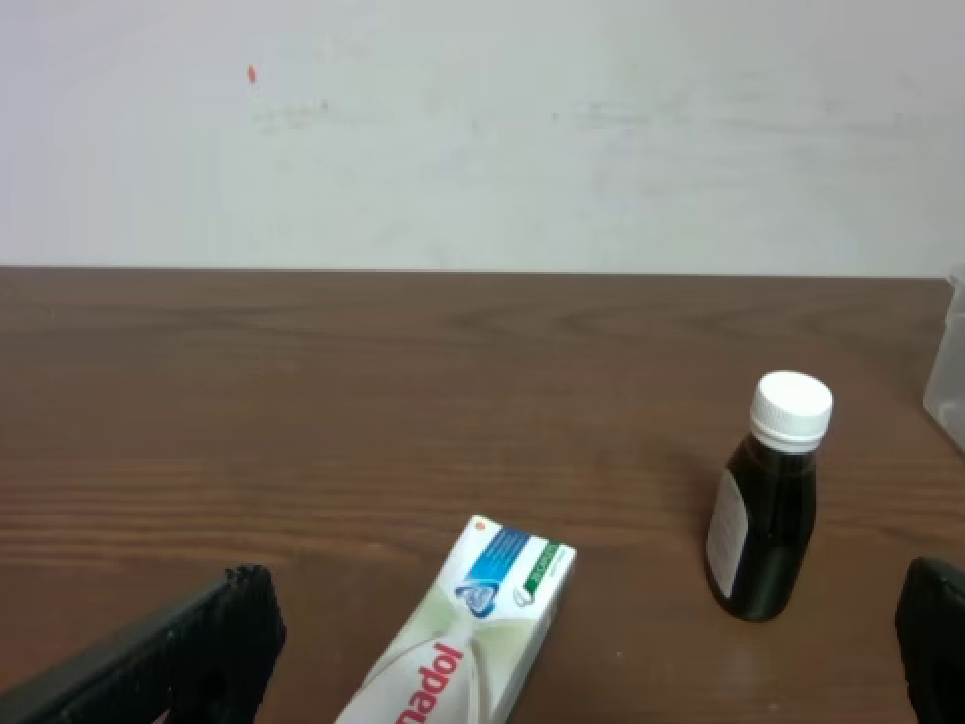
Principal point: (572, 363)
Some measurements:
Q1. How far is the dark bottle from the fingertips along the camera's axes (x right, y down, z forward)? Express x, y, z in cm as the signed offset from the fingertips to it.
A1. [7.8, 2.8, 17.2]

